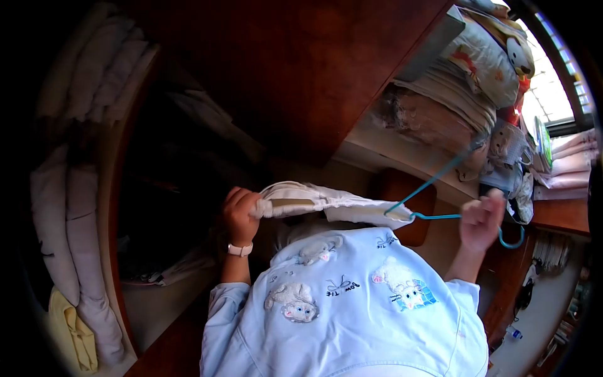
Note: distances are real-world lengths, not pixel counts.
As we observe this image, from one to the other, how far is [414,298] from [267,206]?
0.867ft

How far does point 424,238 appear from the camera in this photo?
1066 mm

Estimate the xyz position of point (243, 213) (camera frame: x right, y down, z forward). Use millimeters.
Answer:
(-111, 20, 302)

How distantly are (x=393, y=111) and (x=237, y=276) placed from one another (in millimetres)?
660

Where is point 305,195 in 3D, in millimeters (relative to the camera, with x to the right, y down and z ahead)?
(-12, -13, 398)

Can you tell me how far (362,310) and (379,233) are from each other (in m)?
0.191

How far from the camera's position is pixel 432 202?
3.444 feet

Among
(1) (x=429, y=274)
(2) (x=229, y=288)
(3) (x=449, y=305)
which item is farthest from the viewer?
(2) (x=229, y=288)

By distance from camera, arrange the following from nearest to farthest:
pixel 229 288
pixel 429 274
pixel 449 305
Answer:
pixel 449 305 → pixel 429 274 → pixel 229 288

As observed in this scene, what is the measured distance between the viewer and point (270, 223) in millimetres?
610

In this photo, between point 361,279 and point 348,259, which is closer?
point 361,279

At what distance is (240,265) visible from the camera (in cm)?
33.6

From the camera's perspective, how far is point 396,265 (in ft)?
0.836

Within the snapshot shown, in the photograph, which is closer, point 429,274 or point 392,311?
point 392,311

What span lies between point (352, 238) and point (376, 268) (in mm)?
100

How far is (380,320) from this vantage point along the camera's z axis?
0.599 feet

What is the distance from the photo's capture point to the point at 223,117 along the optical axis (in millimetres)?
549

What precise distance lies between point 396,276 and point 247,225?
0.814 ft

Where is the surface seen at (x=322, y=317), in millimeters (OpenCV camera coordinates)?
(15, 141, 203)

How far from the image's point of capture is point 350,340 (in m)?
0.167

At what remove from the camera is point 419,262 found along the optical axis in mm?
266

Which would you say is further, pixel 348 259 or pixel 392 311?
pixel 348 259

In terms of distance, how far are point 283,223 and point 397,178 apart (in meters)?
0.809
